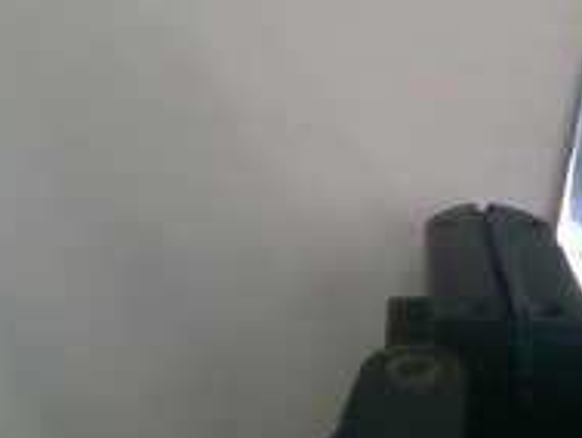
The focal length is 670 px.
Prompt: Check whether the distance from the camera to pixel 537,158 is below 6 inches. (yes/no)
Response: Yes

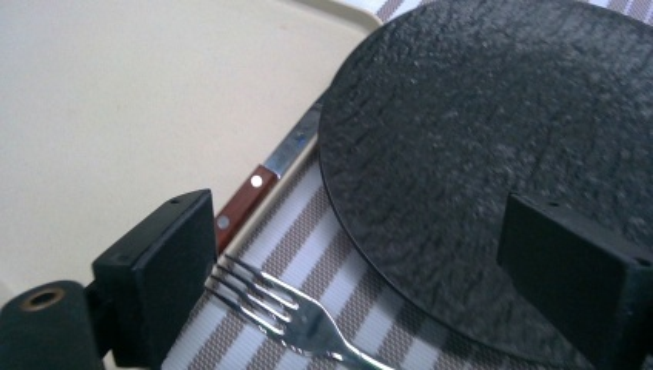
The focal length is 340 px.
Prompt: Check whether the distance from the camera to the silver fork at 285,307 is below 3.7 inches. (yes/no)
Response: No

